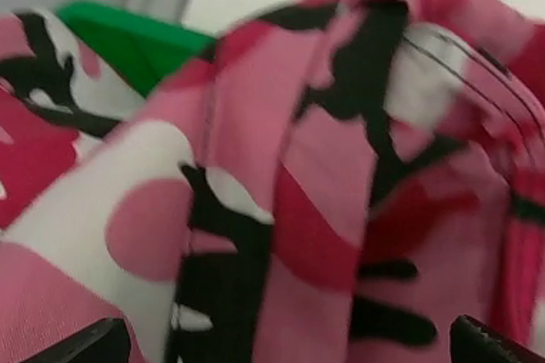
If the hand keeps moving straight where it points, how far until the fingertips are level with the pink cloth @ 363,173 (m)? 0.039 metres
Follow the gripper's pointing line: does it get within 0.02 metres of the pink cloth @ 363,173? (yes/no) no
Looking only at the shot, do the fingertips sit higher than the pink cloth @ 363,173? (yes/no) no
